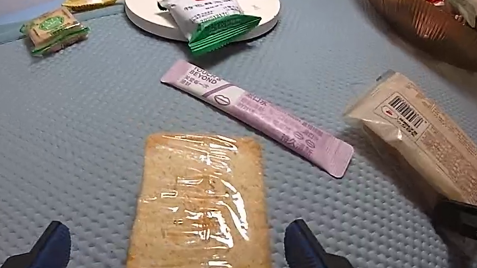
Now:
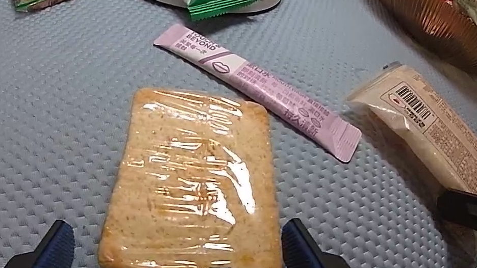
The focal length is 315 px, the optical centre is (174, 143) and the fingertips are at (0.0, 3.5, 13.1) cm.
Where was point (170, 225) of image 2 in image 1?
[180, 248]
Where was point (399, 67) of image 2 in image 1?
[392, 76]
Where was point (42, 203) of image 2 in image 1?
[74, 233]
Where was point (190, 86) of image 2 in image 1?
[195, 120]
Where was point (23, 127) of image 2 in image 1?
[52, 168]
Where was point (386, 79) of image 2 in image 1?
[379, 91]
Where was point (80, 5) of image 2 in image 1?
[91, 46]
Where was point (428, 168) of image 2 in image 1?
[421, 175]
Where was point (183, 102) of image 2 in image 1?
[187, 143]
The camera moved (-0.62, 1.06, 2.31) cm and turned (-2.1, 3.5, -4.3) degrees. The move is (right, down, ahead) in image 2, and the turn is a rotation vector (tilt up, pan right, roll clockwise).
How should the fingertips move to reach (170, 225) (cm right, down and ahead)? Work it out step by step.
In image 1: (180, 248)
Lens distortion: small
Without the rotation = (180, 248) rotated by (2.1, -3.5, 4.3) degrees = (153, 235)
Parallax in x = 153 - 170 = -17 px
Pixels from centre = 153 - 174 = -21 px
Depth = (focal length · move right - pixels from centre · move ahead) / parallax = (315 · (-0.62) - (-21) · 2.31) / (-17) = (-195.3 - (-48.51)) / (-17) = -146.79 / (-17) = 8.6 cm
Right of the camera = (x - centre x) · depth / focal length = (170 - 174) · 8.6 / 315 = -0.1 cm
Down from the camera = (y - centre y) · depth / focal length = (225 - 143) · 8.6 / 315 = 2.2 cm
Offset = (right, down, depth) - fingertips = (-0.1, 2.2, 8.6) - (0.0, 3.5, 13.1) = (-0.1, -1.3, -4.5) cm
Is that point where the fingertips would close? no
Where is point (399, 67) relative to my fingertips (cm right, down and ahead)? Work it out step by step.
In image 1: (392, 76)
Lens distortion: too large to triangulate
Depth by eye ≈ 18.0 cm
Right of the camera ≈ 16.3 cm
Down from the camera ≈ -5.5 cm
Offset = (right, down, depth) - fingertips = (16.3, -5.5, 18.0) - (0.0, 3.5, 13.1) = (16.3, -9.0, 4.9) cm
Is that point where the fingertips would close? no
